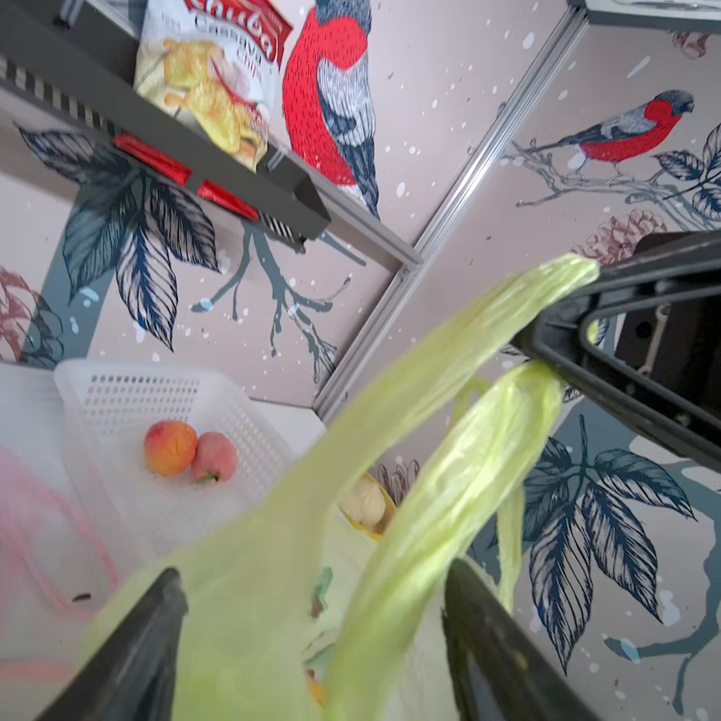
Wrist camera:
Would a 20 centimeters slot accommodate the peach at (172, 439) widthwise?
Yep

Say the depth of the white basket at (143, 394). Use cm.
It's about 54.2 centimeters away.

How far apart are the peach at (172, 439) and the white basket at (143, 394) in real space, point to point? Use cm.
It's about 7.6 centimeters.

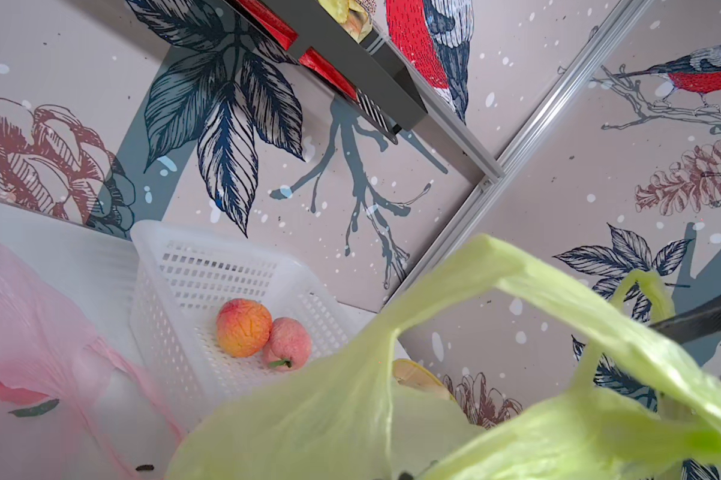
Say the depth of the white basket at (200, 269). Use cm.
It's about 49.1 centimeters away.

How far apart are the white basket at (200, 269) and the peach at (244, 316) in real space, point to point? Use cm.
It's about 7.7 centimeters.

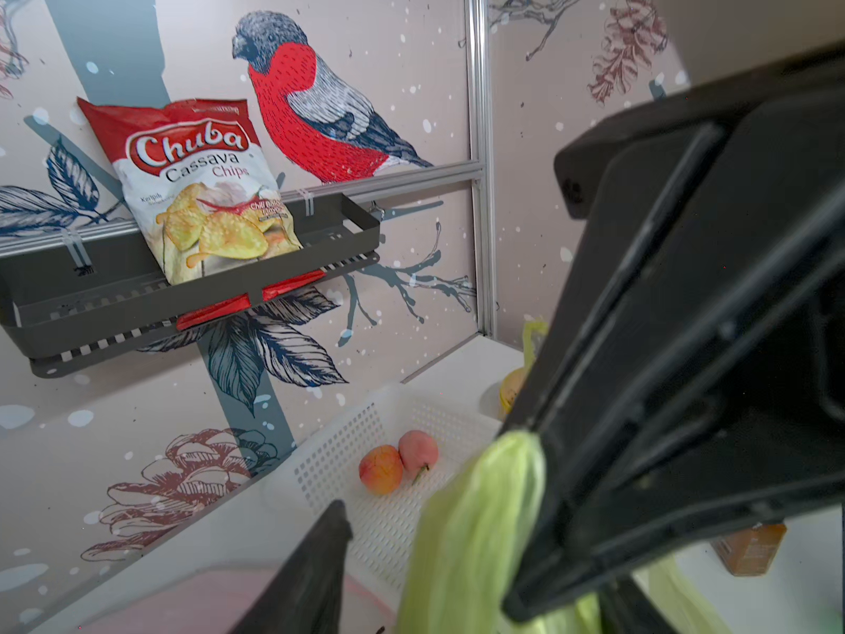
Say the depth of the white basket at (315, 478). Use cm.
It's about 53.2 centimeters away.

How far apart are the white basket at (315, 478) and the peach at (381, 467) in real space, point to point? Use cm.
It's about 9.9 centimeters.

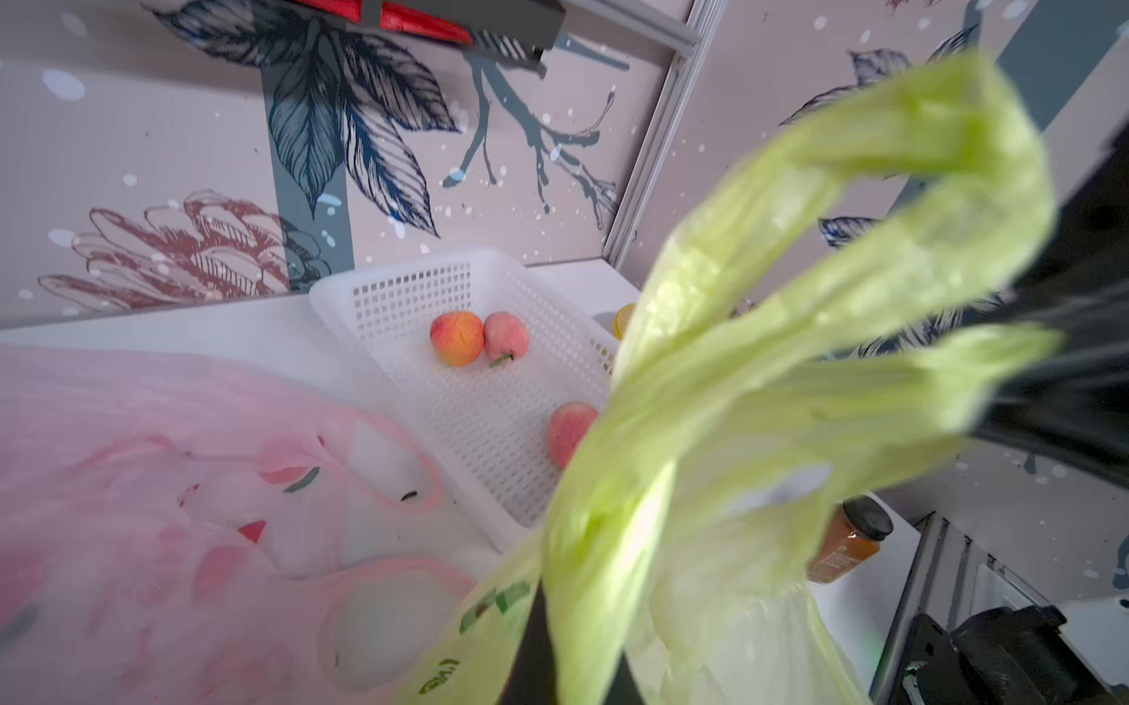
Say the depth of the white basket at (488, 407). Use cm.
It's about 48.5 centimeters away.

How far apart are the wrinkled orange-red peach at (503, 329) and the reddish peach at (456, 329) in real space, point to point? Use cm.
It's about 6.0 centimeters.

